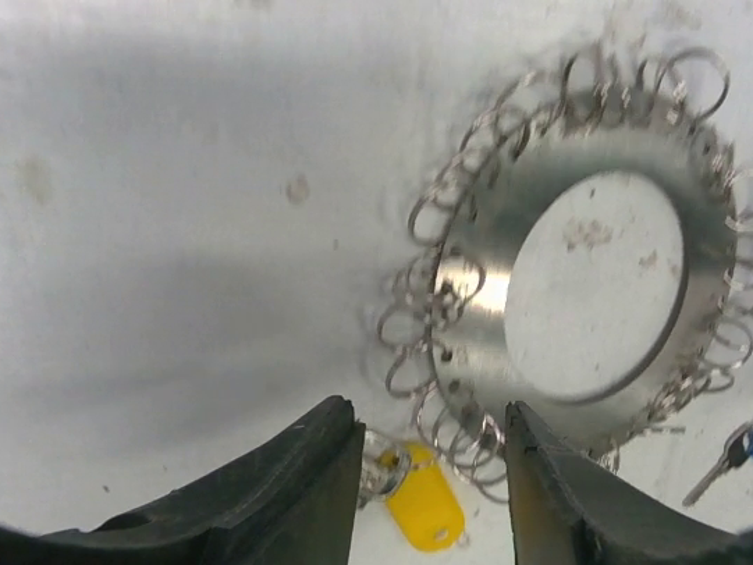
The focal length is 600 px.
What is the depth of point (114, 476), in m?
0.160
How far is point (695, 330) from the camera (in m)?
0.253
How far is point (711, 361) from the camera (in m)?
0.269
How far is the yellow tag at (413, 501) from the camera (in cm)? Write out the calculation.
True size ≈ 2.3 cm
Opposite edges: (391, 513), (448, 484)
Size in pixels = √((448 − 391)² + (513 − 484)²) = 64 px
Distance from the camera = focal length × true size / size in pixels = 600 × 2.3 / 64 = 21.6 cm
